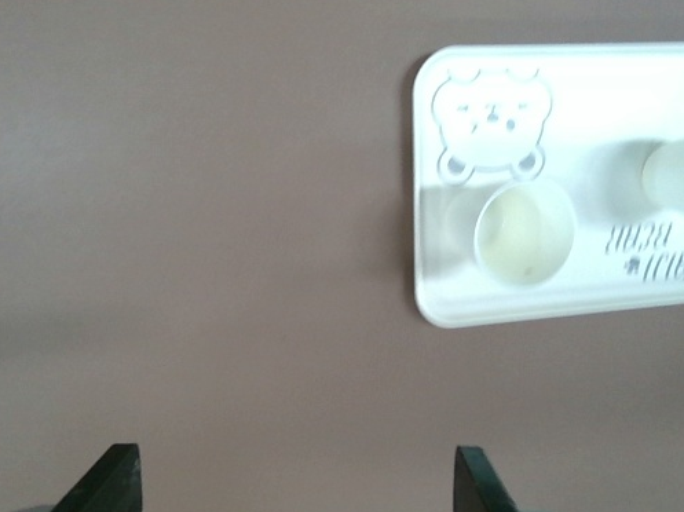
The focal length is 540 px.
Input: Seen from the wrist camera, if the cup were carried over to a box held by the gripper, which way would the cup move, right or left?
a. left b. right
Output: a. left
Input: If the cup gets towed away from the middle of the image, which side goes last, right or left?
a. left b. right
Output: a. left
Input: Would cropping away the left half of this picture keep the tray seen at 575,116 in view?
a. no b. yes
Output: b. yes
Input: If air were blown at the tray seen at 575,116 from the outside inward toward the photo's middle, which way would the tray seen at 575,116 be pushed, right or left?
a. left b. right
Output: a. left
